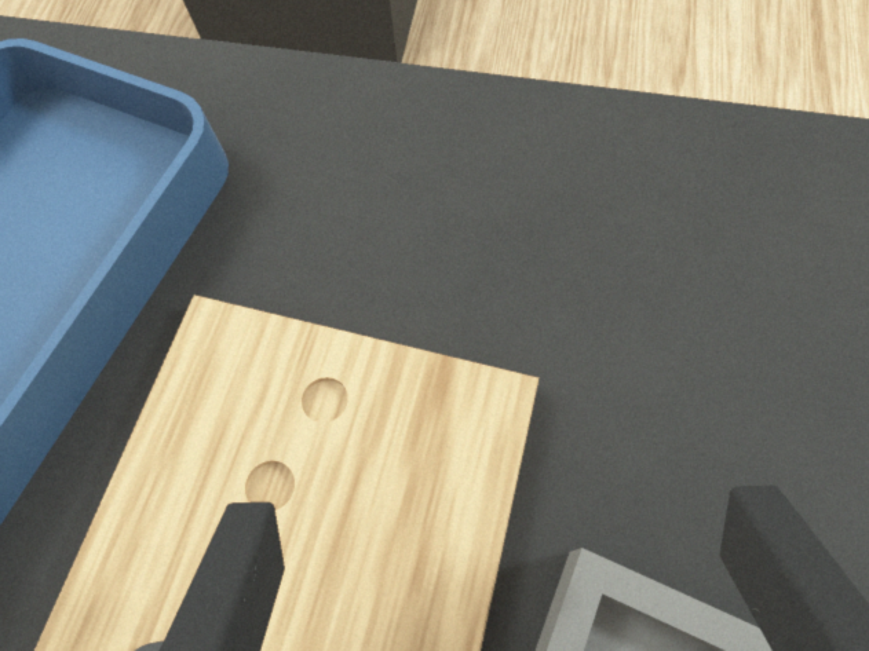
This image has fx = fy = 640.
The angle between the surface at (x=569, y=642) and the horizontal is 0°.
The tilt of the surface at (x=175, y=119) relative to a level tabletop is 90°.
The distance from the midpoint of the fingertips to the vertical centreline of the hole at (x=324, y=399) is 6.8 centimeters.
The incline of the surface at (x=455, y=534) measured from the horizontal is 0°.
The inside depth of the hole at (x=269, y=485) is 0.3 centimeters.
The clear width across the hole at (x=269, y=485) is 1.5 centimeters.
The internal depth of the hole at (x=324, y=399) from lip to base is 0.3 centimeters.
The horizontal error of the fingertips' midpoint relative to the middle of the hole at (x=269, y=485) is 6.9 centimeters.
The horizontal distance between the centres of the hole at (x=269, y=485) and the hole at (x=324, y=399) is 3.1 centimeters.
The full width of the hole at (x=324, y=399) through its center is 1.5 centimeters.
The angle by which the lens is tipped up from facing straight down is 22°.
